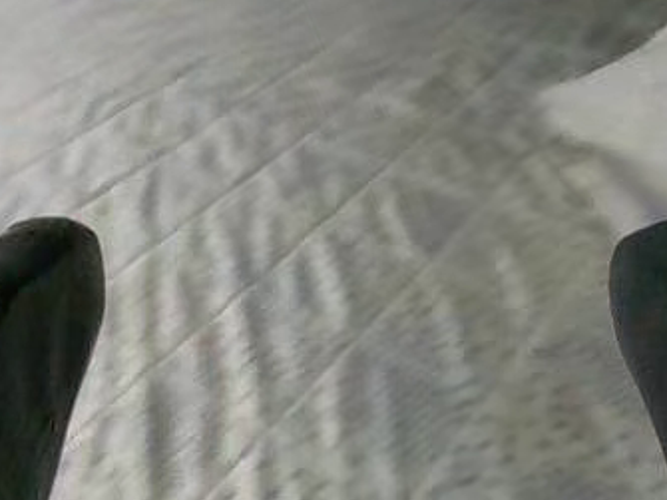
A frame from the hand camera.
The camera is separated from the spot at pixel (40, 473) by 8.5 cm.
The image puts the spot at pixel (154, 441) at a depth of 50.9 cm.
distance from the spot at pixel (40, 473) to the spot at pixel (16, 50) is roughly 93.8 cm
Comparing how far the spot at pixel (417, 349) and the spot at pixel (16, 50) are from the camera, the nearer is the spot at pixel (417, 349).
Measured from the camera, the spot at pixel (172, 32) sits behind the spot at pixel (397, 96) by 12.9 cm.
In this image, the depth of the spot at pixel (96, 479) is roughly 49.1 cm.
